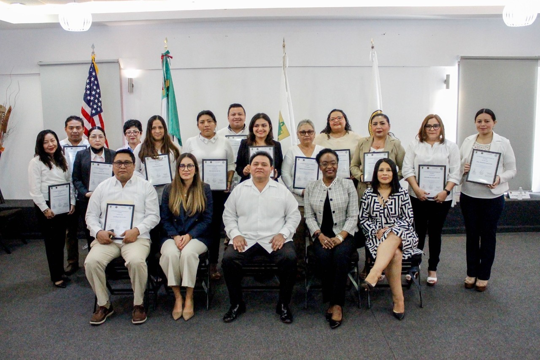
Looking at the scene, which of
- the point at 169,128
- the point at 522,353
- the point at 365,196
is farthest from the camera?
the point at 169,128

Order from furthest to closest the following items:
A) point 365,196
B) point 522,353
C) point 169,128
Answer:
1. point 169,128
2. point 365,196
3. point 522,353

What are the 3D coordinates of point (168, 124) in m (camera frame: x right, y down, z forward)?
(-1.46, -0.79, 5.15)

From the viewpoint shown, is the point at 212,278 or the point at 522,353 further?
the point at 212,278

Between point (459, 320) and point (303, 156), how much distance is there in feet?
6.21

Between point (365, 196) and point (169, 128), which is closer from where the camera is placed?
point (365, 196)

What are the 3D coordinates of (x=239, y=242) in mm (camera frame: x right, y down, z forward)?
(-247, 507, 2938)

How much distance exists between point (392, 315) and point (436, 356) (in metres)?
0.57

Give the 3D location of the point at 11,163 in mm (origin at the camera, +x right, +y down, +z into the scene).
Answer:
(-4332, -268, 6012)

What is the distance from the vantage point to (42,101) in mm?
5801

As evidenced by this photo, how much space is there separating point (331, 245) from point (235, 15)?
400 cm

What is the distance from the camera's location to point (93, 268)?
2.85 m

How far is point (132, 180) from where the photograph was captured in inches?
124

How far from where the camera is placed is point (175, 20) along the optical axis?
547cm

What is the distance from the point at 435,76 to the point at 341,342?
4.72 m

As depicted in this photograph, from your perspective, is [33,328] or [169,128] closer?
[33,328]

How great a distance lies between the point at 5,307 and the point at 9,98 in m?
4.17

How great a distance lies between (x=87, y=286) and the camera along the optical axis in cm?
363

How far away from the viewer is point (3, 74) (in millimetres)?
5879

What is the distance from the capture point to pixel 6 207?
17.9 feet

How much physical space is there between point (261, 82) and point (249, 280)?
10.8 feet

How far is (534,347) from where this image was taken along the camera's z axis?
2.47 metres

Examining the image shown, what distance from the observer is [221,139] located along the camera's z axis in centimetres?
376
